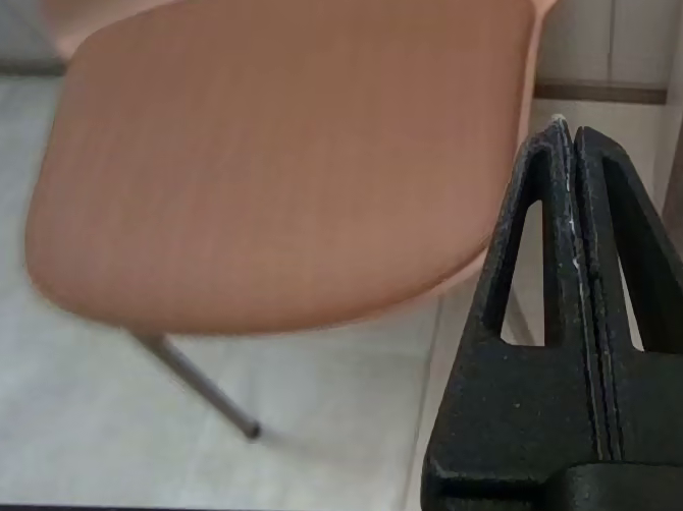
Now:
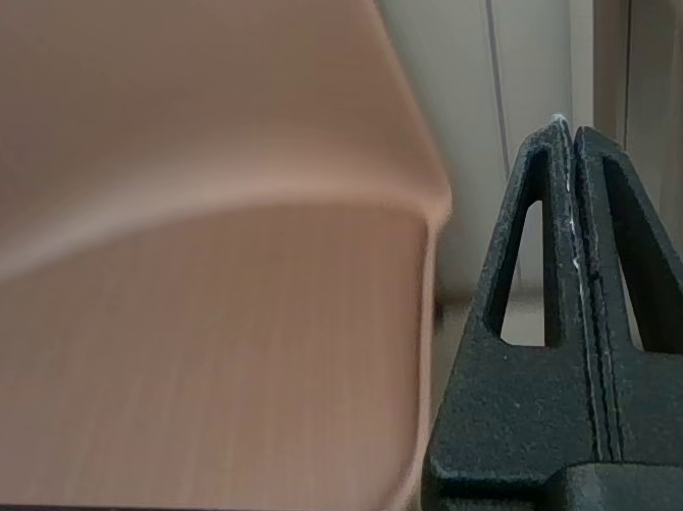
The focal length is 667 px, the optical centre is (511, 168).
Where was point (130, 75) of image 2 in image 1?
out of view
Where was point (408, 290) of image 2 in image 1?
[511, 71]
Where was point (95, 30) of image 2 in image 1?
out of view
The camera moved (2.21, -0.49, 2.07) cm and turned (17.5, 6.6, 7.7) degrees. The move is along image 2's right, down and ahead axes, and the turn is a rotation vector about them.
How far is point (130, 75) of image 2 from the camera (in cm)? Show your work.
In image 1: out of view, so can't triangulate
Depth by eye ≈ 61.4 cm
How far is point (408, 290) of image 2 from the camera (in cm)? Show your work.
In image 1: (511, 71)
Lens distortion: small
Without the rotation = (511, 71) rotated by (-17.5, -6.6, -7.7) degrees = (434, 282)
Shift in x = 434 - 408 = 26 px
Pixels from centre = 434 - 511 = -77 px
Depth = (focal length × move right - pixels from centre × move ahead) / shift = (667 × 2.21 - (-77) × 2.07) / 26 = (1474.07 - (-159.39)) / 26 = 1633.46 / 26 = 62.8 cm
